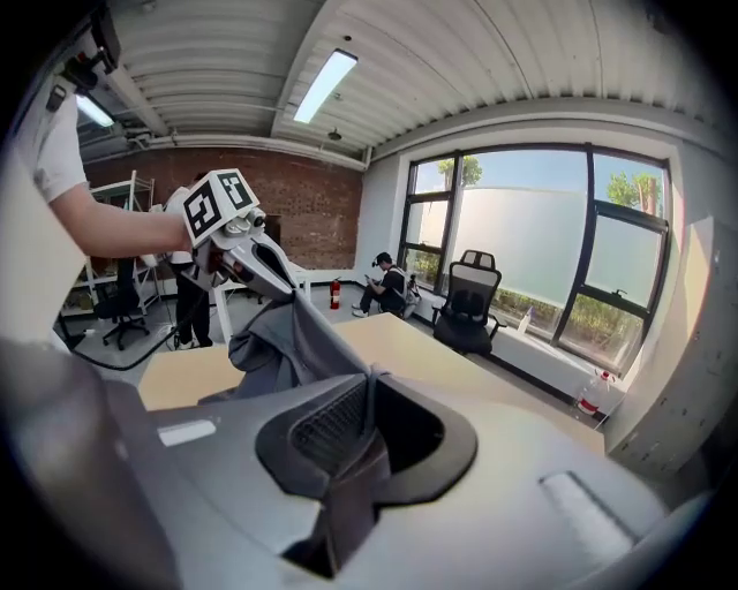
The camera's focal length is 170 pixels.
**Question:** Please verify whether the lens is less than 1.7m from the surface at [368, 294].
(A) No (B) Yes
**Answer:** A

**Question:** Please verify whether the lens is less than 4m from the surface at [278, 195].
(A) No (B) Yes
**Answer:** B

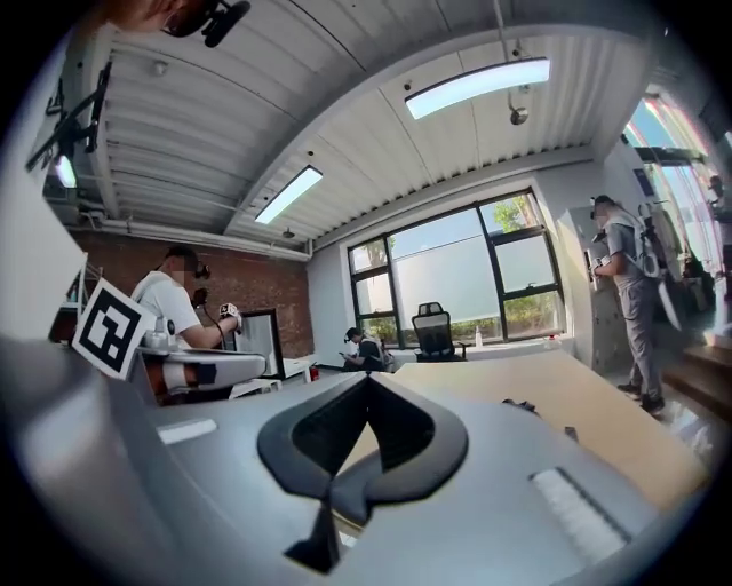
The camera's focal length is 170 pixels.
**Question:** Please verify whether the lens is less than 5m from the surface at [423, 351].
(A) No (B) Yes
**Answer:** B

**Question:** Please verify whether the lens is less than 3m from the surface at [458, 195].
(A) Yes (B) No
**Answer:** A

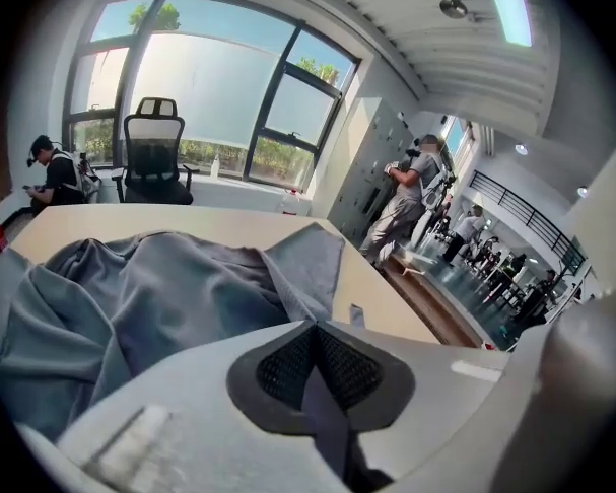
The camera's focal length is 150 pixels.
**Question:** Please verify whether the lens is less than 2.3m from the surface at [228, 192].
(A) Yes (B) No
**Answer:** A

**Question:** Please verify whether the lens is less than 0.6m from the surface at [379, 307].
(A) No (B) Yes
**Answer:** B

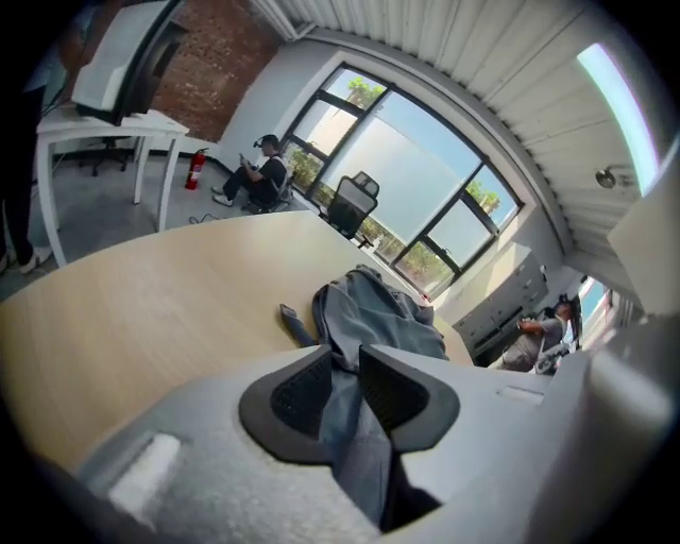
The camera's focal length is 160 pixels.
**Question:** Please verify whether the lens is less than 1.1m from the surface at [372, 254].
(A) Yes (B) No
**Answer:** B

**Question:** Please verify whether the lens is less than 1.4m from the surface at [358, 253].
(A) No (B) Yes
**Answer:** B

